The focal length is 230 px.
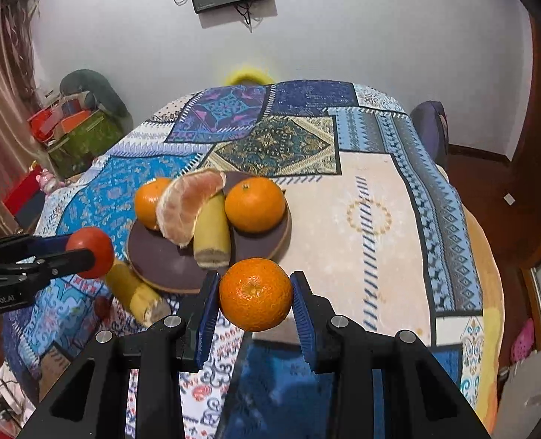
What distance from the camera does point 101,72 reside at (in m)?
1.02

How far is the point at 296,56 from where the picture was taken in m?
1.00

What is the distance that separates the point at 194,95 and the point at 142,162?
0.26 meters

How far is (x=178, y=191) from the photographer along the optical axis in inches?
8.75

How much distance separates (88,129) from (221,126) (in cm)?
126.1

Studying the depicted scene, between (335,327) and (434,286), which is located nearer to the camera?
(335,327)

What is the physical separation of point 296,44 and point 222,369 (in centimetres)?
132.5

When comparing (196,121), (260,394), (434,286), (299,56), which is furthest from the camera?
(299,56)

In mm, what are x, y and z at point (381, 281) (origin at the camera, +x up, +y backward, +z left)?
(-58, -195, -106)

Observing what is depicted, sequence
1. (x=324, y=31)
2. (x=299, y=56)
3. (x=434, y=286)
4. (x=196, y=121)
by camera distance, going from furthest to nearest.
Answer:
1. (x=299, y=56)
2. (x=324, y=31)
3. (x=196, y=121)
4. (x=434, y=286)

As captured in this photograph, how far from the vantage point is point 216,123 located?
1.561 feet

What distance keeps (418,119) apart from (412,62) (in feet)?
1.11

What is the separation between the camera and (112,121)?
4.074 ft

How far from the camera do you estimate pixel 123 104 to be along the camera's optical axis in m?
1.19

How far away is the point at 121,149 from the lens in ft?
1.48

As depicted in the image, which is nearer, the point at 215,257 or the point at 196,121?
the point at 215,257

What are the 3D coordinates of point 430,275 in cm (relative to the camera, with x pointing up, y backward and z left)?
(-5.6, -19.0, -16.5)

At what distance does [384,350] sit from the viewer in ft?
0.21

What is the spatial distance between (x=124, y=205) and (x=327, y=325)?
13.80 inches

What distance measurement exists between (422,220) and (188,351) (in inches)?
10.55

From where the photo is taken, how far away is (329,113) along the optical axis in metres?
0.42

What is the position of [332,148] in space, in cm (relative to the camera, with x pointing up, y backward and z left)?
(11.7, -36.0, -10.4)

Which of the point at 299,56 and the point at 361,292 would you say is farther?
the point at 299,56
